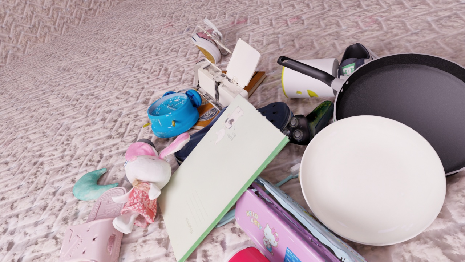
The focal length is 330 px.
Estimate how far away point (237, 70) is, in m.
0.66
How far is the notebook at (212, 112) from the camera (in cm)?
84.1
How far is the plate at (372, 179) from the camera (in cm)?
46.2
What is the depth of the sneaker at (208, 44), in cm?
105.1
